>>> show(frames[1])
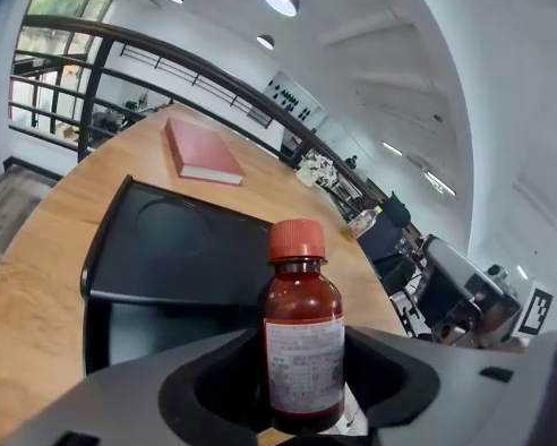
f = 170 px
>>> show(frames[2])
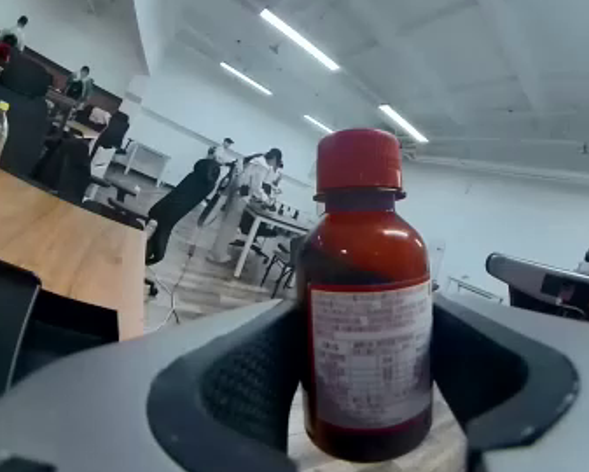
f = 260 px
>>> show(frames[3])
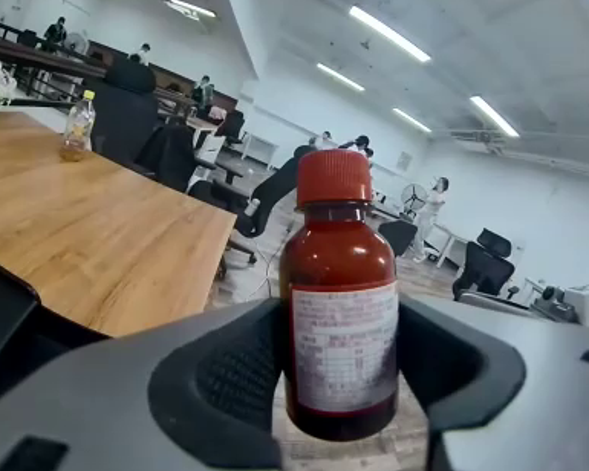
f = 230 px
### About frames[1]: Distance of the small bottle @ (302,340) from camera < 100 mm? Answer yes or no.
yes

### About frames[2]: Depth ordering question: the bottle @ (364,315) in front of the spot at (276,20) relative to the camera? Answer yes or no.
yes

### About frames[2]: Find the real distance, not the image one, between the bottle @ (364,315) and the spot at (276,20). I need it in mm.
around 3308 mm

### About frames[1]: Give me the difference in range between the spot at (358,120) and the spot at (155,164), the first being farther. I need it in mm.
around 4838 mm

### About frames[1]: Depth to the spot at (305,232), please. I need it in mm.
around 85 mm

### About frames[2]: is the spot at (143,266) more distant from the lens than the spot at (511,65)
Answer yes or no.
no

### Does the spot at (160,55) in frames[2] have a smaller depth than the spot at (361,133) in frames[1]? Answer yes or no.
yes

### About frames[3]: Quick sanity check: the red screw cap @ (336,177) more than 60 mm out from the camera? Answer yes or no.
yes

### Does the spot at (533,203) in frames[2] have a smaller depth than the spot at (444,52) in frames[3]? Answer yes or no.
no

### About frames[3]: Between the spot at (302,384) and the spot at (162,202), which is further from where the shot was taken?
the spot at (162,202)

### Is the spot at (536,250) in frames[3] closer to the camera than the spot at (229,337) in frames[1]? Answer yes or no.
no

